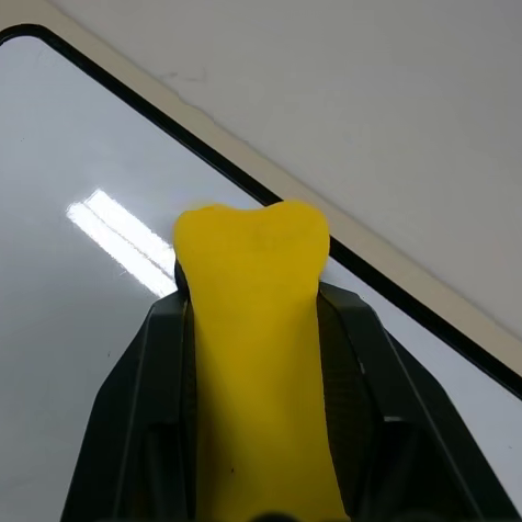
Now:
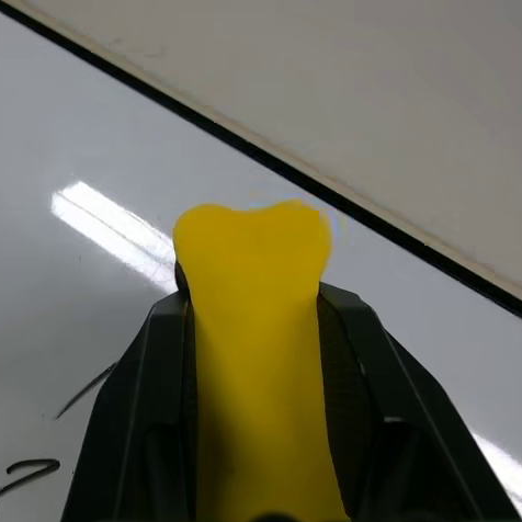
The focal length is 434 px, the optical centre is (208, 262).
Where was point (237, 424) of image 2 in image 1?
moved
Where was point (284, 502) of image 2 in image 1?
moved
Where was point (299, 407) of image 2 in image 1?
moved
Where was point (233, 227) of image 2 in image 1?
moved
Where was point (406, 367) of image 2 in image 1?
on the gripper
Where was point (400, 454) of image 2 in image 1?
on the gripper
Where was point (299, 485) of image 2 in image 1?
moved
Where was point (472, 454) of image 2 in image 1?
on the gripper
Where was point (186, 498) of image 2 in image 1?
on the gripper
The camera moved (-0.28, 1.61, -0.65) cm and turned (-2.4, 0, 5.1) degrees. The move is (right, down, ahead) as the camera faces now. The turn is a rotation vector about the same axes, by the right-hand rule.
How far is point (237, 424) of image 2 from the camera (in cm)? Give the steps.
In image 1: it moved, so can't triangulate
Depth ≈ 8.3 cm
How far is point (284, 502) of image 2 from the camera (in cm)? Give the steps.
In image 1: it moved, so can't triangulate
Depth ≈ 8.0 cm
